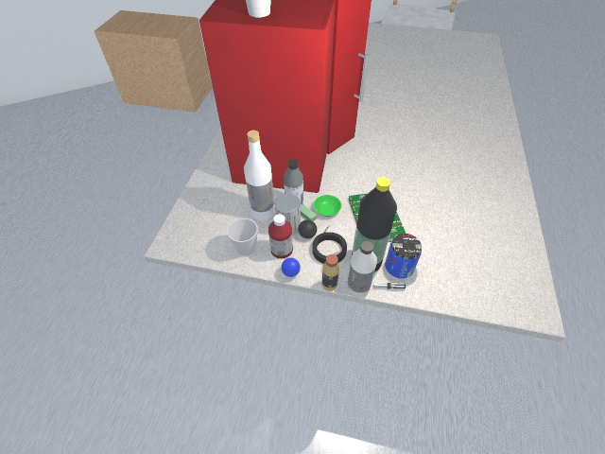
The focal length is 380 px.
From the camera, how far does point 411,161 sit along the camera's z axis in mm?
1363

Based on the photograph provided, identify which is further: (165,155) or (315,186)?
(165,155)

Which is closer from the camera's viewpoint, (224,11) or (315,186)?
(224,11)

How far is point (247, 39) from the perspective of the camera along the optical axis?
2.975ft

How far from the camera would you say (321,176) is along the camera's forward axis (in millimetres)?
1300

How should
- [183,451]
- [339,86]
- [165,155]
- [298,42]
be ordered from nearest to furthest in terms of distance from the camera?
[298,42] < [339,86] < [183,451] < [165,155]

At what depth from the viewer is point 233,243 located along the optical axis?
1.06m

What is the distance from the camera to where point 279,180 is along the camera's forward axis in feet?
4.10

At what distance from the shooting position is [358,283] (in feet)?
3.20

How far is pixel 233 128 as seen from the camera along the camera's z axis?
111.8cm

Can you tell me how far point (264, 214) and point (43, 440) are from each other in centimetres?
115.6

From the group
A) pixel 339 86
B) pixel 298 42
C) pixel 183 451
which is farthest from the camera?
pixel 183 451

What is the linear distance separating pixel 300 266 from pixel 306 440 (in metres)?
0.73

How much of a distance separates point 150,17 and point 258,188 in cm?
201.8

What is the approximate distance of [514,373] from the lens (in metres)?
1.51

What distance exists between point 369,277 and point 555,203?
1.66 m

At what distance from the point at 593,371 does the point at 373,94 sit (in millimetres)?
1422

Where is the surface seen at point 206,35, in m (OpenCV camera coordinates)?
(-0.230, -0.459, 0.916)

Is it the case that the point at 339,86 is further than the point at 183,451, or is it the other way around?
the point at 183,451

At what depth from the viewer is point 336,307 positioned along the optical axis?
5.544ft

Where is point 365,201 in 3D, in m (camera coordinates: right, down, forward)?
(0.148, -0.059, 0.898)

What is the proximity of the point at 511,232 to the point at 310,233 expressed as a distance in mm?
613

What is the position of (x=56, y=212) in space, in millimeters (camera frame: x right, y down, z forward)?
(-1324, -79, 2055)
